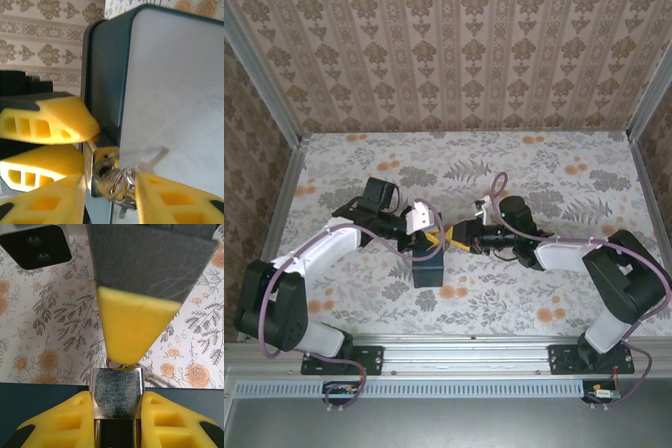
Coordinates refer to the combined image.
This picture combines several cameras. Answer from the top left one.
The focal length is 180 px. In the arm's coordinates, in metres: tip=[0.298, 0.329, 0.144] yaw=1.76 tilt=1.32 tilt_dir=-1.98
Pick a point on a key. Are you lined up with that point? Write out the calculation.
Key: at (123, 193)
Spot straight below the gripper: (110, 181)
Offset right in the picture ≈ 0.002 m
Offset up in the picture ≈ -0.005 m
Picture right, in the arm's axes = (cos(yaw), sin(yaw)) = (cos(1.76), sin(1.76)) = (-0.188, 0.982)
Picture up, in the arm's axes = (-sin(yaw), cos(yaw)) = (-0.982, -0.188)
Move = offset right × picture right + offset up × picture up = 0.002 × (-0.188, 0.982) + (-0.005) × (-0.982, -0.188) = (0.005, 0.003) m
Target = tip + move = (0.298, 0.329) + (0.005, 0.003) = (0.303, 0.332) m
Length of the move = √(0.005² + 0.003²) = 0.006 m
Lined up (within 0.02 m)? 0.006 < 0.02, so yes
